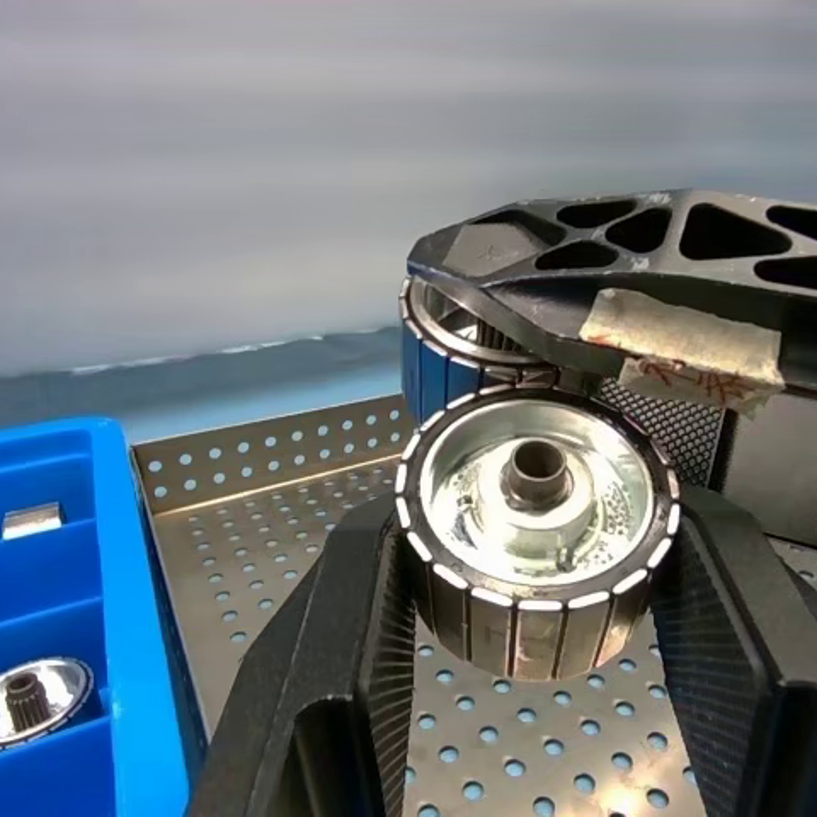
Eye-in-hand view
**Is a rightward sweep from the image centre the one that risks meeting the blue tray at pixel (x=130, y=753)?
1: no 2: yes**
1

**If this photo were printed as a transparency, would the blue tray at pixel (x=130, y=753) appear on the left or right when viewed face-up?
1: right 2: left**
2

